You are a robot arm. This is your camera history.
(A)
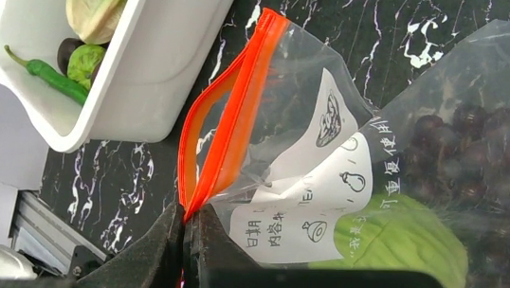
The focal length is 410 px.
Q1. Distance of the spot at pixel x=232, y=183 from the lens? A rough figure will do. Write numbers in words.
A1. Fifteen centimetres.

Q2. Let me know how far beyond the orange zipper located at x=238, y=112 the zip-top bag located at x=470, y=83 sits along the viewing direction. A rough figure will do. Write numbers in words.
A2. Nineteen centimetres.

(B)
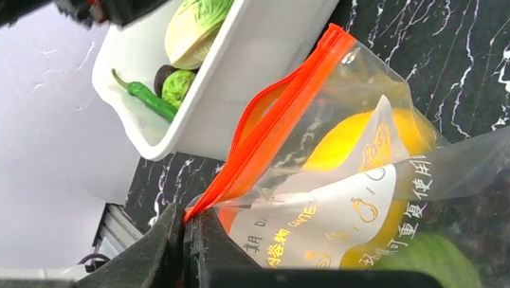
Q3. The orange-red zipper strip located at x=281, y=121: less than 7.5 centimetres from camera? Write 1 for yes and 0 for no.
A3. 0

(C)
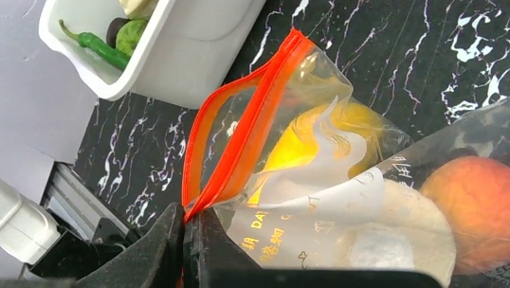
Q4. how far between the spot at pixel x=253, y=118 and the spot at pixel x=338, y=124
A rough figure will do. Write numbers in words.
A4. Five centimetres.

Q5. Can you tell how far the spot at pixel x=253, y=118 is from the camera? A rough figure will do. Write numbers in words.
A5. Sixteen centimetres.

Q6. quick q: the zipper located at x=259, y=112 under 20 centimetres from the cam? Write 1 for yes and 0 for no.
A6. 1

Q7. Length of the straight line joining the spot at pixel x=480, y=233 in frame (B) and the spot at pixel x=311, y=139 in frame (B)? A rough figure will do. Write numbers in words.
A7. Twenty centimetres.

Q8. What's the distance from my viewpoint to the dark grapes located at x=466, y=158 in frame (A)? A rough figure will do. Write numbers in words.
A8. Thirty-one centimetres.

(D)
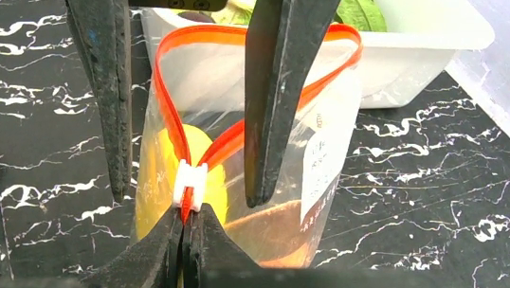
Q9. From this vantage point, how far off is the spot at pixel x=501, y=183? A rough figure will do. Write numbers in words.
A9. Fifty-nine centimetres.

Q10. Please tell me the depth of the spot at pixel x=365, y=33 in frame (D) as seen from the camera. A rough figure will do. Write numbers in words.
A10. Forty-five centimetres.

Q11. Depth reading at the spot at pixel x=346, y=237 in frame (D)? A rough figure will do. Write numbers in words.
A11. Forty-six centimetres.

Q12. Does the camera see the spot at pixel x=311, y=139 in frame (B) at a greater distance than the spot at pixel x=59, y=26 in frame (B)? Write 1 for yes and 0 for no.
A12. 0

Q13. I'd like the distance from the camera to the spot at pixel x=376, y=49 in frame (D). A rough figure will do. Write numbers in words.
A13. Forty-seven centimetres.

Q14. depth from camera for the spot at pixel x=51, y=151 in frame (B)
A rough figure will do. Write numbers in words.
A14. Seventy-two centimetres.

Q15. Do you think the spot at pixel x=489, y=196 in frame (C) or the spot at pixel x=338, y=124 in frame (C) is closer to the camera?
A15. The spot at pixel x=338, y=124 in frame (C).

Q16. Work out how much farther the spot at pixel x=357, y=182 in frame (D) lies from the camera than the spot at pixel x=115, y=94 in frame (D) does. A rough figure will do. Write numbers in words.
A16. Forty centimetres.

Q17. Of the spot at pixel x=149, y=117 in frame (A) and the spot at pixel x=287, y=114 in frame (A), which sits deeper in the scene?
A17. The spot at pixel x=149, y=117 in frame (A).

